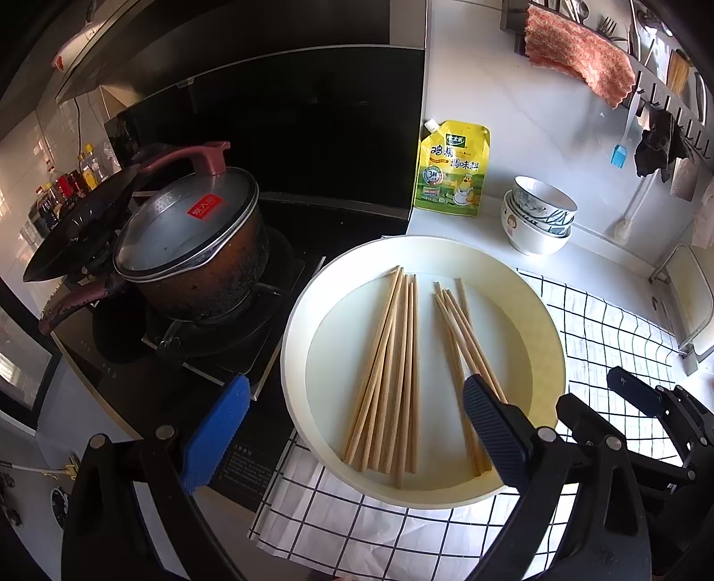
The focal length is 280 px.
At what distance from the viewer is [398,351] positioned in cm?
29.3

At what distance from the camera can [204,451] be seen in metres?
0.068

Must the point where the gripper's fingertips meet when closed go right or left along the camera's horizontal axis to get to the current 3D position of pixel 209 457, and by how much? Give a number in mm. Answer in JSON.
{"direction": "left", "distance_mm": 48}

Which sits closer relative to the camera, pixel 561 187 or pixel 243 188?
pixel 243 188

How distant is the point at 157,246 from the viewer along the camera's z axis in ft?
0.681

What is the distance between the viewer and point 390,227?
1.478 feet

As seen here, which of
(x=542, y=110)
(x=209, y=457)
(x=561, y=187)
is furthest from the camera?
(x=561, y=187)

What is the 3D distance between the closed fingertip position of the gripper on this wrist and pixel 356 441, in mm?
139

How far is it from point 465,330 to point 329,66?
407 mm

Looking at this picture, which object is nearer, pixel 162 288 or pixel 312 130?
pixel 162 288

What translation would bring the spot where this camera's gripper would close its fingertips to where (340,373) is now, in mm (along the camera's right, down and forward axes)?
(-16, 42, 147)

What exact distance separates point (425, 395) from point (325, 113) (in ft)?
1.363

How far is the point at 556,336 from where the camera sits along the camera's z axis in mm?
236

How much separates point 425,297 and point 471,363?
0.100 metres

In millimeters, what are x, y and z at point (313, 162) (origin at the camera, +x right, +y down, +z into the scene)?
(-76, -241, 432)

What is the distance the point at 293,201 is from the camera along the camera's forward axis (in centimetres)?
50.1

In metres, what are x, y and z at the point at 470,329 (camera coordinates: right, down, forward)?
(0.133, 0.035, 0.299)

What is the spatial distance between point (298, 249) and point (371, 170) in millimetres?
179

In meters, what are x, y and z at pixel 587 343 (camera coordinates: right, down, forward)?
(0.358, 0.067, 0.308)

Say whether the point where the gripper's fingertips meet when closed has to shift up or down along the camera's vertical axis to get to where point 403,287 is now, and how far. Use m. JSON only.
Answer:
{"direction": "up", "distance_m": 0.051}

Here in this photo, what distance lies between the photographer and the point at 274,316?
1.108 ft

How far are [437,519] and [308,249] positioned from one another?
15.91 inches

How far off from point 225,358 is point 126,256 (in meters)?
0.173

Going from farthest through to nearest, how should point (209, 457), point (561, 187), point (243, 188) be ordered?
point (561, 187) → point (243, 188) → point (209, 457)

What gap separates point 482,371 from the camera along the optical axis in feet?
0.879

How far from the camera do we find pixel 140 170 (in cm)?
17.5

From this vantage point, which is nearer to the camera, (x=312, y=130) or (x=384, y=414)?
(x=384, y=414)
